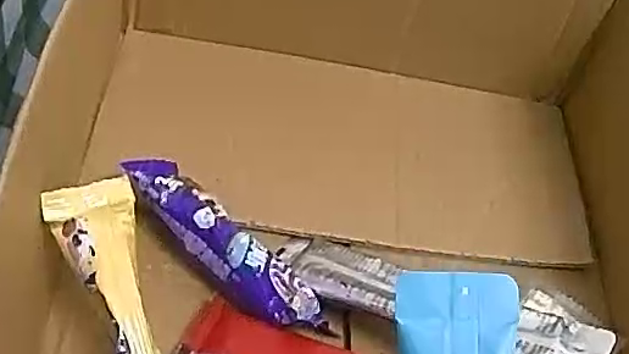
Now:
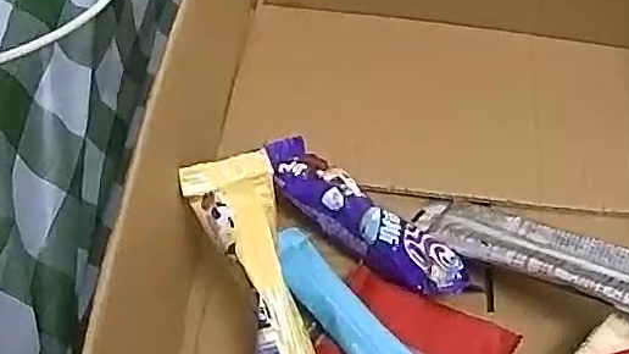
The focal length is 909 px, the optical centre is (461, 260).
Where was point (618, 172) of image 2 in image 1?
[479, 217]
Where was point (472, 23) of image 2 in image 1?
[340, 60]
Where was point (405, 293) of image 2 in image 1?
[264, 326]
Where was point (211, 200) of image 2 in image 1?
[72, 227]
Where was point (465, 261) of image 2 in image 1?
[323, 302]
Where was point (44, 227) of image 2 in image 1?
out of view
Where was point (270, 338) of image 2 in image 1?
out of view
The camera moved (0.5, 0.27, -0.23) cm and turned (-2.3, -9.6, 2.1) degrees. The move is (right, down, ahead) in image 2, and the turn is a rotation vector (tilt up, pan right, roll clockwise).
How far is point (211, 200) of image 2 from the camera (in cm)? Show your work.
Match in image 1: (72, 227)
Lens distortion: too large to triangulate
Depth by eye ≈ 35.7 cm
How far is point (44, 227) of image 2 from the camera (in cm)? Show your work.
Match in image 1: out of view, so can't triangulate
Depth by eye ≈ 35.2 cm
